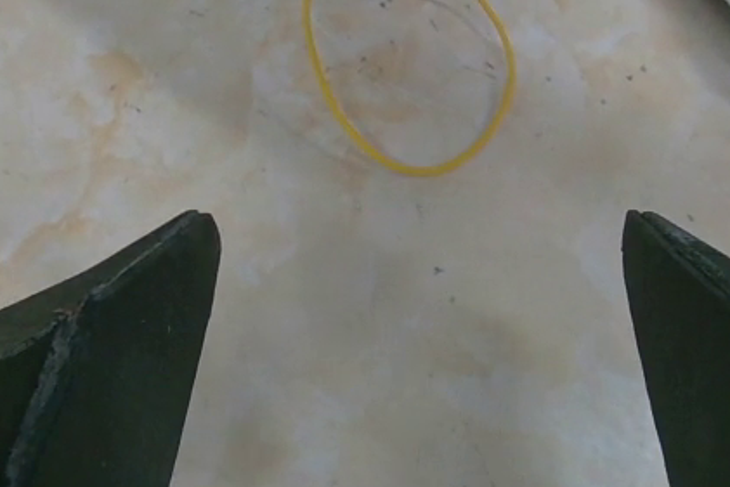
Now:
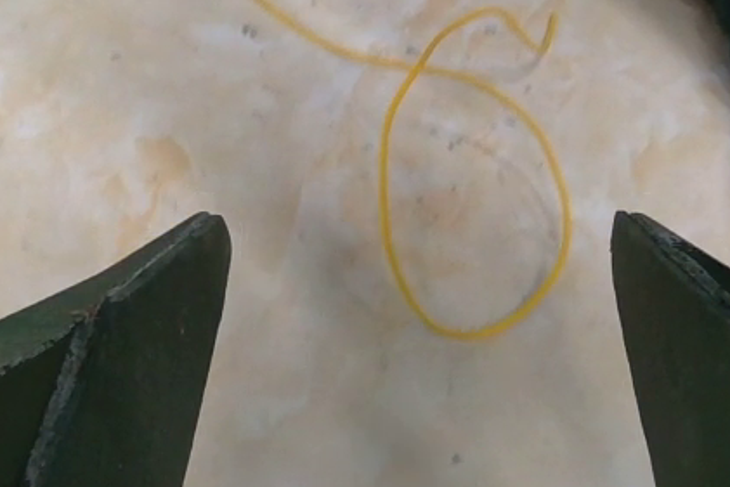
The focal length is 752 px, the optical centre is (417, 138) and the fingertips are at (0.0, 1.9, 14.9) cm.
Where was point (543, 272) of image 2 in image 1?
[494, 101]
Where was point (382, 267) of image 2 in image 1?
[338, 126]
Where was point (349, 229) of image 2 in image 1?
[303, 96]
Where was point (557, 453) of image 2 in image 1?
[525, 246]
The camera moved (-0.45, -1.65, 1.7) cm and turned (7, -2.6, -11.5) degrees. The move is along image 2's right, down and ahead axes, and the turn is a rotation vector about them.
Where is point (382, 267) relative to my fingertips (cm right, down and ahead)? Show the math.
In image 1: (338, 126)
Lens distortion: small
With the camera's turn undone = (338, 126) rotated by (-7, 2.6, 11.5) degrees = (367, 205)
Disparity in y = 205 - 267 = -62 px
Pixels from centre = 205 - 138 = 67 px
Depth = (focal length * move down - pixels from centre * move ahead) / disparity = (752 * (-1.65) - 67 * 1.7) / (-62) = (-1240.8 - 113.9) / (-62) = -1354.7 / (-62) = 21.9 cm
Right of the camera = (x - centre x) * depth / focal length = (382 - 417) * 21.9 / 752 = -1.0 cm
Down from the camera = (y - centre y) * depth / focal length = (267 - 138) * 21.9 / 752 = 3.8 cm
Offset = (right, down, depth) - fingertips = (-1.0, 3.8, 21.9) - (0.0, 1.9, 14.9) = (-1.0, 1.9, 7.0) cm
Is that point where the fingertips would close? no
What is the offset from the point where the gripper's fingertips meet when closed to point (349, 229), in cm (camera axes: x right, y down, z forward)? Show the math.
In image 1: (303, 96)
Lens distortion: small
With the camera's turn undone = (303, 96) rotated by (-7, 2.6, 11.5) degrees = (339, 169)
Disparity in y = 169 - 229 = -60 px
Pixels from centre = 169 - 138 = 31 px
Depth = (focal length * move down - pixels from centre * move ahead) / disparity = (752 * (-1.65) - 31 * 1.7) / (-60) = (-1240.8 - 52.7) / (-60) = -1293.5 / (-60) = 21.6 cm
Right of the camera = (x - centre x) * depth / focal length = (349 - 417) * 21.6 / 752 = -2.0 cm
Down from the camera = (y - centre y) * depth / focal length = (229 - 138) * 21.6 / 752 = 2.6 cm
Offset = (right, down, depth) - fingertips = (-2.0, 2.6, 21.6) - (0.0, 1.9, 14.9) = (-2.0, 0.7, 6.7) cm
Is that point where the fingertips would close? no
